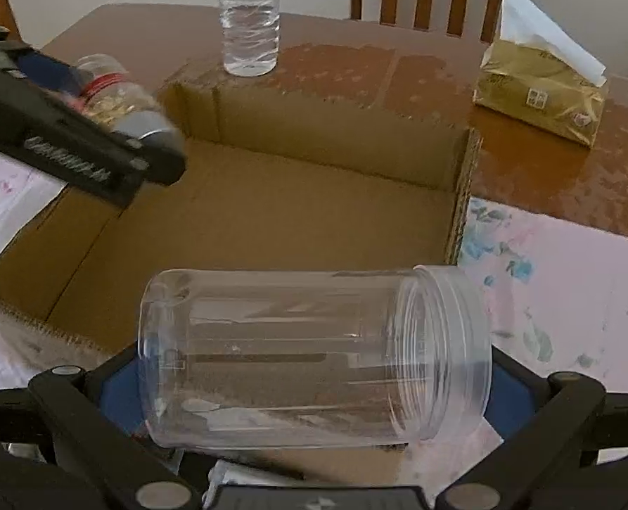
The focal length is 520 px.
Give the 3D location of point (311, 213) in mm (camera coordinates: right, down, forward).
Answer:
(-2, -31, 388)

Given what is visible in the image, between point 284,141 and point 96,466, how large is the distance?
0.375 meters

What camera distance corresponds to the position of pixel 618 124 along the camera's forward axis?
491mm

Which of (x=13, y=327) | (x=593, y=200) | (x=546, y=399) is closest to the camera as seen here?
(x=546, y=399)

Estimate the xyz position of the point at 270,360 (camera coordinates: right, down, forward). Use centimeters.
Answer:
(-1.0, 2.3, 11.3)

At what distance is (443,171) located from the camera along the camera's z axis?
15.39 inches

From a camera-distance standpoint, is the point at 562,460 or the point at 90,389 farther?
the point at 90,389

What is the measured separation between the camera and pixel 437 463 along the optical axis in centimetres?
27.4

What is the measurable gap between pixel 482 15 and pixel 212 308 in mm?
1204

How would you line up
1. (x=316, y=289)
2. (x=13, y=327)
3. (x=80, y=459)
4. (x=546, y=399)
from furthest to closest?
(x=13, y=327), (x=316, y=289), (x=546, y=399), (x=80, y=459)

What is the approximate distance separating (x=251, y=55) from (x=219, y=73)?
47mm

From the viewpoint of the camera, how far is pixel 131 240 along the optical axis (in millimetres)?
369

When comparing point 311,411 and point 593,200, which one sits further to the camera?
point 593,200

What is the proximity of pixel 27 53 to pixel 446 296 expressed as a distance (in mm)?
261

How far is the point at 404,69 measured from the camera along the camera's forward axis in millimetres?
547

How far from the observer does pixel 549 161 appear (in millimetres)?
448

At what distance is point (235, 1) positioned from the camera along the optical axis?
47.3cm

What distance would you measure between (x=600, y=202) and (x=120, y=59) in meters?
0.553

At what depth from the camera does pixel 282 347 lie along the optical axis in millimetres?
114

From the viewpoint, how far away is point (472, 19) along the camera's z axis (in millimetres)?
1108

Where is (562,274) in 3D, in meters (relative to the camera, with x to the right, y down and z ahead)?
(0.185, 0.017, 0.359)

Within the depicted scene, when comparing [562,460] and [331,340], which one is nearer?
[562,460]

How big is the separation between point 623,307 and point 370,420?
0.309 meters
